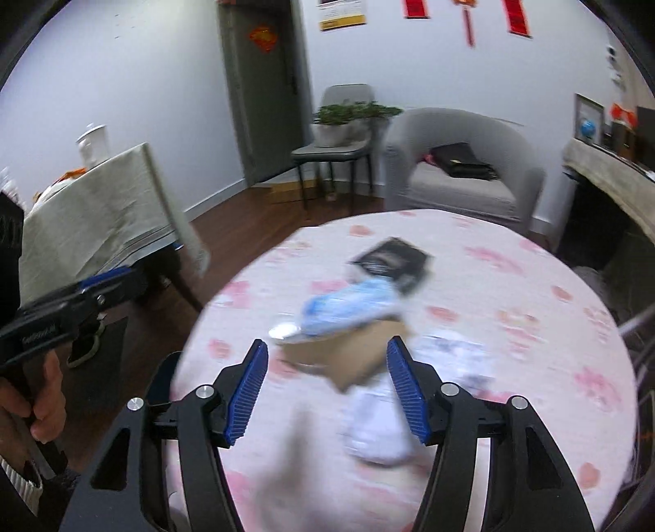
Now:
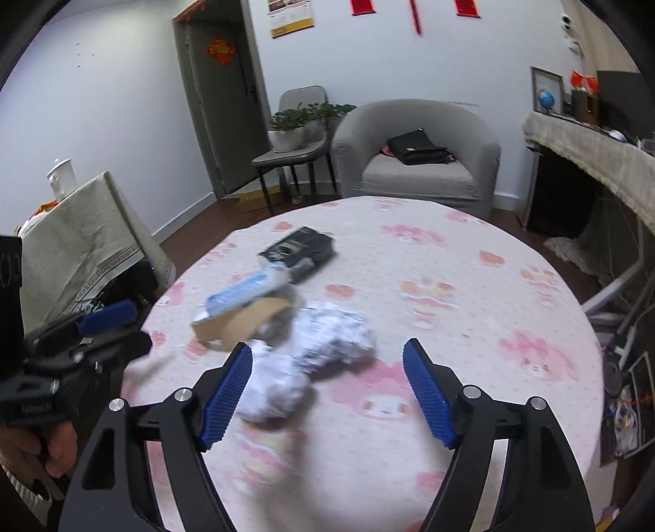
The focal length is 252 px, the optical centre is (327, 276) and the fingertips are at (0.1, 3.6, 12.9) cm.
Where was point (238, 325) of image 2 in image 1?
[353, 353]
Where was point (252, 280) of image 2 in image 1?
[372, 300]
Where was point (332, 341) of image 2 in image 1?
[468, 374]
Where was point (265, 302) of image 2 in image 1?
[386, 327]
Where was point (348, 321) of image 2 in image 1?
[475, 353]
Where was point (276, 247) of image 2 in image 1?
[371, 257]
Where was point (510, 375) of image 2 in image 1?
[581, 405]
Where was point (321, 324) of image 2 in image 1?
[453, 355]
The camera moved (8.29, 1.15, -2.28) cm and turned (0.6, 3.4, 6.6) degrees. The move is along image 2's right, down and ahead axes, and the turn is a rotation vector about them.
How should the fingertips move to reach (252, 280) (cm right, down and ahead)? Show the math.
Match in image 1: (372, 300)
Lens distortion: small
Corrected for the turn = (372, 300) rotated by (-0.6, -3.4, -6.6) degrees = (359, 298)
Parallax in x = 359 − 252 = 107 px
Pixels from centre = 359 − 327 = 32 px
Depth = (focal length × move right − pixels from centre × move ahead) / parallax = (252 × 8.29 − 32 × (-2.28)) / 107 = (2089.08 − (-72.96)) / 107 = 2162.04 / 107 = 20.2 cm
Right of the camera = (x − centre x) × depth / focal length = (252 − 327) × 20.2 / 252 = -6.0 cm
Down from the camera = (y − centre y) × depth / focal length = (280 − 276) × 20.2 / 252 = 0.3 cm
Offset = (right, down, depth) − fingertips = (-6.0, 0.3, 20.2) − (0.1, 3.6, 12.9) = (-6.1, -3.3, 7.3) cm
Would closing now pinch that exact spot? no
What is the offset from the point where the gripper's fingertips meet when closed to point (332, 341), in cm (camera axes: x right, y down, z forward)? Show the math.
Match in image 1: (468, 374)
Lens distortion: too large to triangulate
Depth ≈ 15.6 cm
Right of the camera = (x − centre x) × depth / focal length = (332 − 327) × 15.6 / 252 = 0.3 cm
Down from the camera = (y − centre y) × depth / focal length = (341 − 276) × 15.6 / 252 = 4.0 cm
Offset = (right, down, depth) − fingertips = (0.3, 4.0, 15.6) − (0.1, 3.6, 12.9) = (0.2, 0.4, 2.7) cm
Would closing now pinch that exact spot? no
